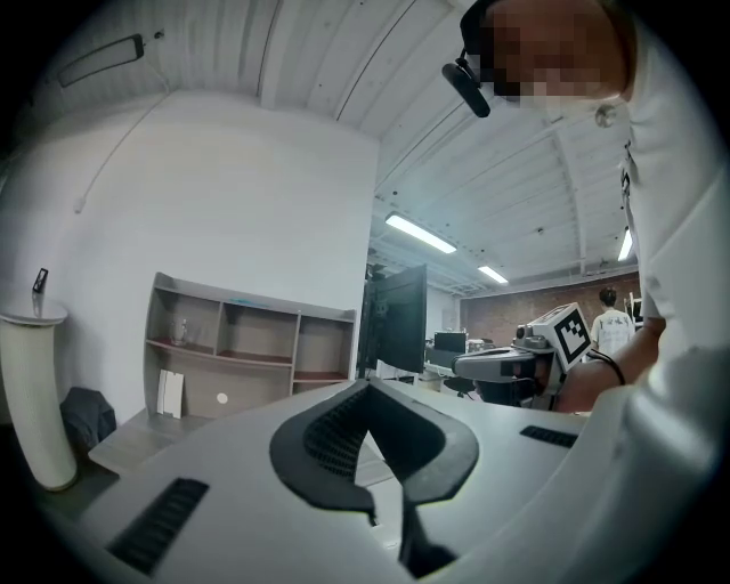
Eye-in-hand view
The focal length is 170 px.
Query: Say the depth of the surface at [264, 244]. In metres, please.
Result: 0.768m
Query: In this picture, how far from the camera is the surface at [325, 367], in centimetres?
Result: 83.2cm
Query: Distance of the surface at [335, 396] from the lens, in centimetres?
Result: 8.5cm
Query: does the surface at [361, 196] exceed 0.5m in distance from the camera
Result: Yep
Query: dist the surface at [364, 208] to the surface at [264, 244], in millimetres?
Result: 679mm
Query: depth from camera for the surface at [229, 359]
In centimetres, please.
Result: 53.7cm
